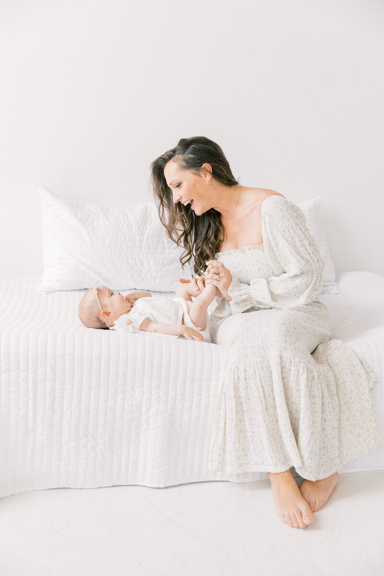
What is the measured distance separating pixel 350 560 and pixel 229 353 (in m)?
0.63

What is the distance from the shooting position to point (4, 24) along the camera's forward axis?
7.29 feet

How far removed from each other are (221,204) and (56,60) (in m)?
1.12

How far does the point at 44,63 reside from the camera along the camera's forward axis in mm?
2266

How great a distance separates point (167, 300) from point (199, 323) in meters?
0.15

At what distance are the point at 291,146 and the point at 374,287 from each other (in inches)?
33.7

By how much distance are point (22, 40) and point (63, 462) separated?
1.88m

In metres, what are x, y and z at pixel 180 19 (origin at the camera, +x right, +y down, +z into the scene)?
(-0.05, -1.29, 2.33)

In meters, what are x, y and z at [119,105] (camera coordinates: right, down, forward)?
(-0.35, -0.88, 2.36)

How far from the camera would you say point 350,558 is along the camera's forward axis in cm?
124

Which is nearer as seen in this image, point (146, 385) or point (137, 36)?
point (146, 385)

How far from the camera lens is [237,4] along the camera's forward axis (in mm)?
2377

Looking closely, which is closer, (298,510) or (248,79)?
(298,510)

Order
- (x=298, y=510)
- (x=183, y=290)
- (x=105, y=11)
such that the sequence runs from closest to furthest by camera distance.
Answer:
1. (x=298, y=510)
2. (x=183, y=290)
3. (x=105, y=11)

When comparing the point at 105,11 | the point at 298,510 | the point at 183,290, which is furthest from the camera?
the point at 105,11

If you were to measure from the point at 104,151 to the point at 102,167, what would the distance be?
79 mm

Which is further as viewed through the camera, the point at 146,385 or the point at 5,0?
the point at 5,0

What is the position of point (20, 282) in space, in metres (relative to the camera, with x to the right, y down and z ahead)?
(-0.79, -0.02, 2.24)

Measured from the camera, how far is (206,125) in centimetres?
246

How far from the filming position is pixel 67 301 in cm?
204

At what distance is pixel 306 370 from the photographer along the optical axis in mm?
1438

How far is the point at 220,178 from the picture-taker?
6.04 ft

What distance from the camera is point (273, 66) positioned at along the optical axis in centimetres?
246
